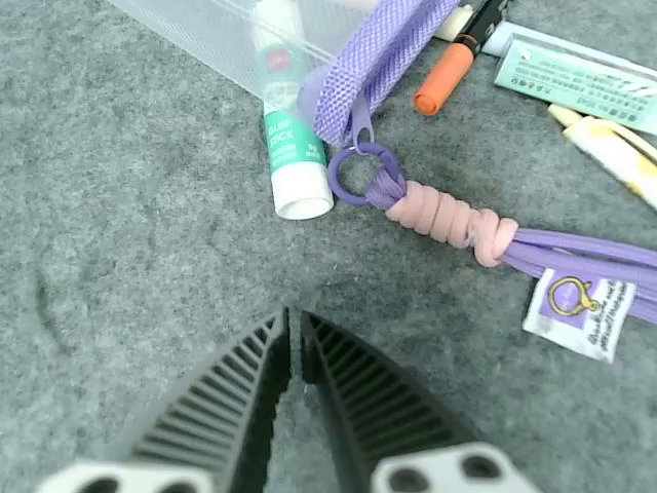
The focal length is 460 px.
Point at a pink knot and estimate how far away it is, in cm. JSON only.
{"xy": [451, 219], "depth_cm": 15.2}
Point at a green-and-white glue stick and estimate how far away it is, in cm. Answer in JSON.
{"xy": [287, 155], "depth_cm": 15.4}
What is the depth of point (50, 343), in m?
0.155
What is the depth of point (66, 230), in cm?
16.6
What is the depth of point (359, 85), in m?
0.137
